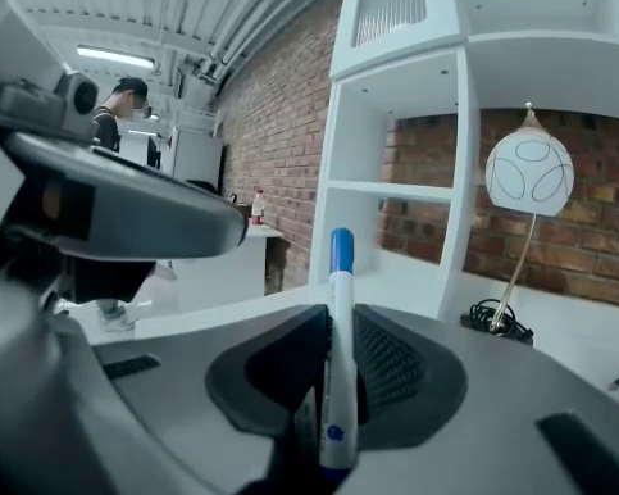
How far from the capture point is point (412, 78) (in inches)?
9.87

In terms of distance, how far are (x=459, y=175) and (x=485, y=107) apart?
326 millimetres

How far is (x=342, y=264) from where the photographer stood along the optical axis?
0.127m

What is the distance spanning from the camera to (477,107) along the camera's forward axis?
237 millimetres

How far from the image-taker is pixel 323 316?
11.1cm

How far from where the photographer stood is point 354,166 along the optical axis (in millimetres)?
434

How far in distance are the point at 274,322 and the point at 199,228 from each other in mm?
52

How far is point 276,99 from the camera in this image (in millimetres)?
1148

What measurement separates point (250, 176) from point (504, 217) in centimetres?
161.2

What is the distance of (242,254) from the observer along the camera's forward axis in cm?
102.0

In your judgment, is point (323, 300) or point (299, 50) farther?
point (299, 50)

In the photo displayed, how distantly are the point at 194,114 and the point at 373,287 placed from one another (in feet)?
11.065

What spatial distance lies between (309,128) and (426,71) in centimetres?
76.9

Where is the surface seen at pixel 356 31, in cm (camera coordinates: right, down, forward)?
(8.7, -48.8, 26.4)

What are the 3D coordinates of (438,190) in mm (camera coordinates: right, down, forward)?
(183, -76, 226)

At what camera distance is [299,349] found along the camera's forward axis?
0.089 metres

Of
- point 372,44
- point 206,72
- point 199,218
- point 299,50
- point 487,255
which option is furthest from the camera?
point 206,72

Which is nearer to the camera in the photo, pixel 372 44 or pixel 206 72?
pixel 372 44

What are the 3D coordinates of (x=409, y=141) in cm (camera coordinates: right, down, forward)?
(31.8, -33.7, 50.5)

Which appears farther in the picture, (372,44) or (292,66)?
(292,66)

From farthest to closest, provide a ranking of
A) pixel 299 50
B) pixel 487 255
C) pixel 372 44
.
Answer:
1. pixel 299 50
2. pixel 487 255
3. pixel 372 44

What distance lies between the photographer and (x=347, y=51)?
28.6 centimetres

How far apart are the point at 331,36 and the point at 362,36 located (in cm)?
82.5
